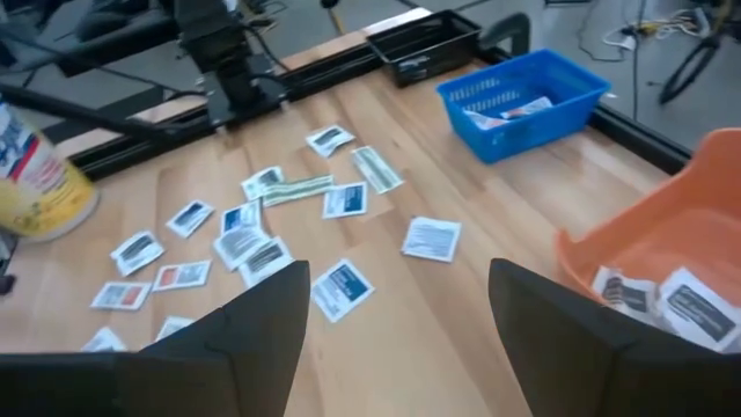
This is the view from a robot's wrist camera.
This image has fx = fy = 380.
Query: How far do the fingertips need to slide left or right to match up with the orange plastic bin at x=677, y=231?
Result: My estimate is 25.6 centimeters to the right.
Query: what depth is the orange plastic bin at x=677, y=231 at
Result: Maybe 31.8 centimeters.
